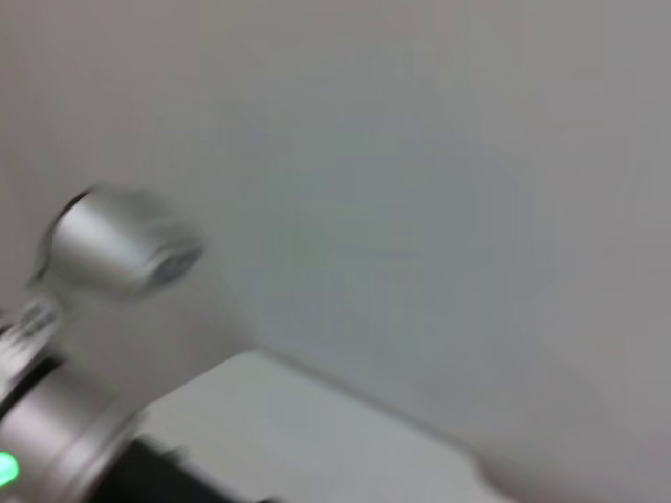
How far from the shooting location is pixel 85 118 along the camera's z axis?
2.880 ft

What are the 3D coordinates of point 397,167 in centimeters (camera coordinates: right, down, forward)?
(4.4, -6.9, 50.8)

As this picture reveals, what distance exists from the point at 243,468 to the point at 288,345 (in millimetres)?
157

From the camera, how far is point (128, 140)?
813 millimetres

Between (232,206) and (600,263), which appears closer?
(600,263)

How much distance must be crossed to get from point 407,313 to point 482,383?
88 millimetres

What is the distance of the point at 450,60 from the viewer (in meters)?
0.435

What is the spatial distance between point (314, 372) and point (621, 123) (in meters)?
0.457

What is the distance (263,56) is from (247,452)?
39.1 cm

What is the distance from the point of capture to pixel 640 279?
39.9cm

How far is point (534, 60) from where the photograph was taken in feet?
1.284

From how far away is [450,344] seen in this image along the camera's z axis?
541 millimetres

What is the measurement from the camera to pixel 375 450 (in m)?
0.612

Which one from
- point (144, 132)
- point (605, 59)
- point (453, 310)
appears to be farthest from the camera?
point (144, 132)

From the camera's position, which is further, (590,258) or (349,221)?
(349,221)

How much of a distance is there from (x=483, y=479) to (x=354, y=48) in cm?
38.3

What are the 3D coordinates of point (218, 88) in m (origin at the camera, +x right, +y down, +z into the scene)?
(-0.125, -0.166, 0.643)

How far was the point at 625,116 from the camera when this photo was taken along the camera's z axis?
1.202 feet

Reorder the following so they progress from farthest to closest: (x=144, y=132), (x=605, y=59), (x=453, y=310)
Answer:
(x=144, y=132) → (x=453, y=310) → (x=605, y=59)

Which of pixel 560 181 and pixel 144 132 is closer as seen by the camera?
pixel 560 181

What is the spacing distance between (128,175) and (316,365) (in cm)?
37.0

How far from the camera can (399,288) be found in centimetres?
56.1

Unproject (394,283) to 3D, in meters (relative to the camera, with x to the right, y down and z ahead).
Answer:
(0.046, 0.027, 0.563)
